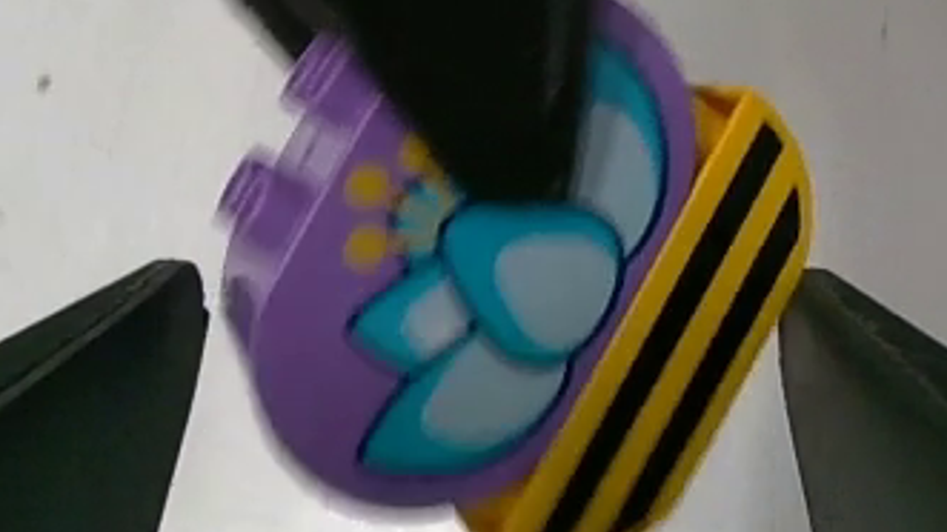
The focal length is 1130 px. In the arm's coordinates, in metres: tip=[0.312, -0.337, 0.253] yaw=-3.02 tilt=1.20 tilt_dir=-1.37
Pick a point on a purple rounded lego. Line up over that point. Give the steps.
Purple rounded lego: at (422, 327)
Going straight down, the gripper lands at: (484, 291)
Offset right in the image ≈ 0.001 m
Offset up in the image ≈ -0.010 m
Image right, in the arm's axes = (cos(yaw), sin(yaw)) = (cos(-3.02), sin(-3.02)) = (-0.993, -0.121)
Image up, in the arm's axes = (-sin(yaw), cos(yaw)) = (0.121, -0.993)
Move = offset right × image right + offset up × image up = 0.001 × (-0.993, -0.121) + (-0.010) × (0.121, -0.993) = (-0.002, 0.010) m
Target = tip + move = (0.312, -0.337) + (-0.002, 0.010) = (0.310, -0.327) m
Distance to move = √((-0.002)² + 0.010²) = 0.010 m
Lined up before moving (within 0.02 m)? 0.010 < 0.02, so yes
